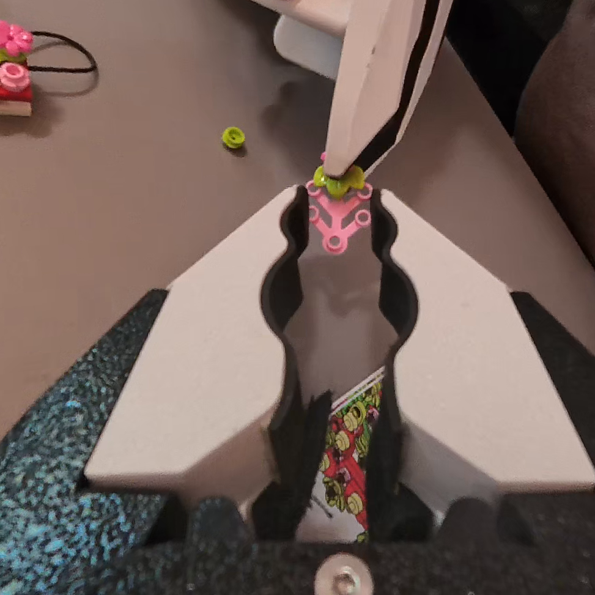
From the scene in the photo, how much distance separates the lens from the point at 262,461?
74 millimetres

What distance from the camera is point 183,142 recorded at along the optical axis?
0.166m

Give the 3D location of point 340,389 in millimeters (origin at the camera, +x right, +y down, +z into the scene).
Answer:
(15, 29, 163)

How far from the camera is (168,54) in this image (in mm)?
175

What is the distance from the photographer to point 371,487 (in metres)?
0.155

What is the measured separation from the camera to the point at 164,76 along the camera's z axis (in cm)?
17.1

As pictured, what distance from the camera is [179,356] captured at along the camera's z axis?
0.276 ft

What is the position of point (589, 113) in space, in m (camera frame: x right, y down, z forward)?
(0.157, -0.099, 0.241)

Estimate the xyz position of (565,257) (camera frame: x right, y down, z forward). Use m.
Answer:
(0.143, -0.022, 0.248)

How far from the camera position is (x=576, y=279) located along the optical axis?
246 mm

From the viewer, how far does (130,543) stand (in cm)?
6.2

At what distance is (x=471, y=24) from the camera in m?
0.422
